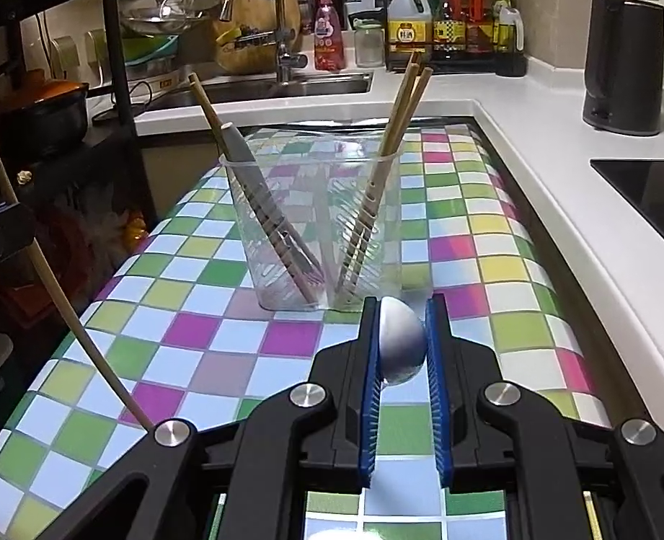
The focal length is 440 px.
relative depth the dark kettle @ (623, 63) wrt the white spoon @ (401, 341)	43.7cm.
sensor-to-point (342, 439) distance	7.8cm.
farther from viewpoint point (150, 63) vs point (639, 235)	Point (150, 63).
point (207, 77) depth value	143.5cm.
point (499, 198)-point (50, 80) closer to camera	Point (499, 198).
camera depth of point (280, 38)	122.5cm.
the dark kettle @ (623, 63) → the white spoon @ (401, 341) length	72.8cm.
